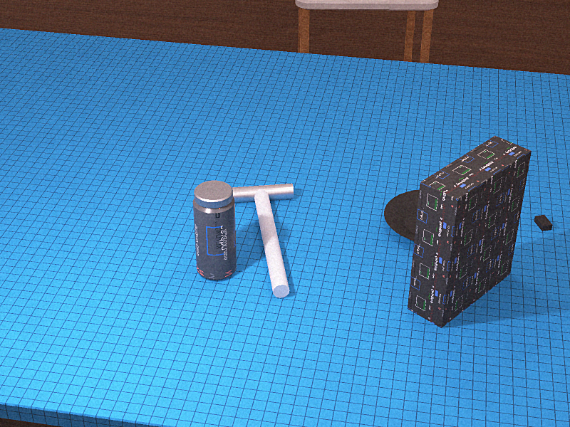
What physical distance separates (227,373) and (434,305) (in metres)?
0.311

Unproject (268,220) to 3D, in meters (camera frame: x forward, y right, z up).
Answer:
(1.572, -0.026, -0.011)

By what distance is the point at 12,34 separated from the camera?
2228 mm

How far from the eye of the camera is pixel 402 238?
1.578 meters

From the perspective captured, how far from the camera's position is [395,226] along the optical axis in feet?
5.176

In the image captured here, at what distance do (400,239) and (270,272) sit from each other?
0.783ft

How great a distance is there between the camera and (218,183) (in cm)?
143.4

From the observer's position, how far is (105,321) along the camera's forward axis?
140.3 cm

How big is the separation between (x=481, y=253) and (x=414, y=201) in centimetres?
27.5

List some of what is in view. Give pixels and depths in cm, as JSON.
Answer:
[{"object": "jar", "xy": [214, 230], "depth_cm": 142.3}, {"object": "block", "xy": [543, 223], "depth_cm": 159.7}]

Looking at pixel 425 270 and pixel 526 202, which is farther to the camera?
pixel 526 202

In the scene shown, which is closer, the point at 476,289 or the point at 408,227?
the point at 476,289

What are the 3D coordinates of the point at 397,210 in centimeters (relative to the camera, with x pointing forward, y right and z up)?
(162.4, 18.9, 0.5)

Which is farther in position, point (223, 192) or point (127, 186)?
point (127, 186)

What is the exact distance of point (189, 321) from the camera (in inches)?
55.28

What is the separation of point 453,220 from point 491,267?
0.184 meters

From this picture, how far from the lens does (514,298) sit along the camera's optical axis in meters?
1.452

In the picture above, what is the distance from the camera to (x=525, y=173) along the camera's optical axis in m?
1.390
